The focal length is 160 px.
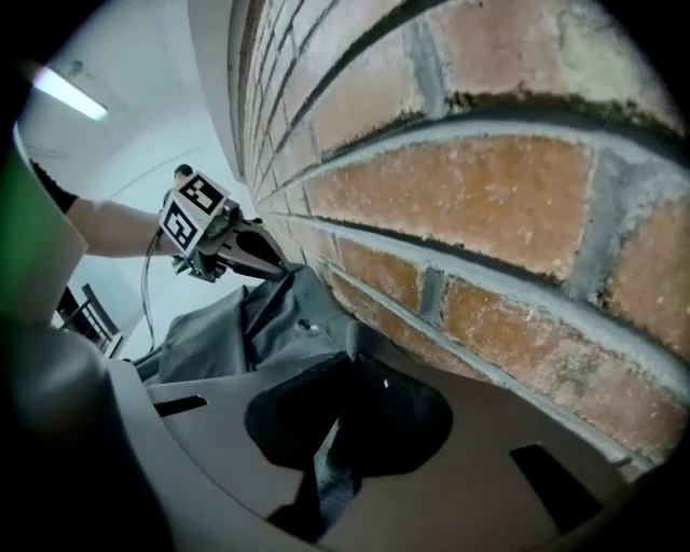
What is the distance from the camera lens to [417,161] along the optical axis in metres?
0.064

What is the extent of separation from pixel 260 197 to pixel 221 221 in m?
0.699

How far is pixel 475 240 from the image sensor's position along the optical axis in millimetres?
59

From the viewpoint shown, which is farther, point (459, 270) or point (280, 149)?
point (280, 149)

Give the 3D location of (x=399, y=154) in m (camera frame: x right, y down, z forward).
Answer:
(0.023, -0.061, 0.069)

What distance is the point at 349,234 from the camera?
14.6 centimetres

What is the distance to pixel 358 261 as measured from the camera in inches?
6.07

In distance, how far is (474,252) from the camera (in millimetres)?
61

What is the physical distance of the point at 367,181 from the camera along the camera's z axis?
97mm

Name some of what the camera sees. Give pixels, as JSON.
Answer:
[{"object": "garment", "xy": [236, 325]}]

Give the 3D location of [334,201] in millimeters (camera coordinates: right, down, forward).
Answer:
(-17, -69, 142)

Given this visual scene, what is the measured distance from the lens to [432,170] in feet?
0.198

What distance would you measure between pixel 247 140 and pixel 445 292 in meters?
0.849

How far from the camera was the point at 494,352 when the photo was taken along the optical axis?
0.067m

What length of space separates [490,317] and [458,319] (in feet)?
0.064

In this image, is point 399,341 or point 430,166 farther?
point 399,341

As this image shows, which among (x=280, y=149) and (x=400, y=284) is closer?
(x=400, y=284)
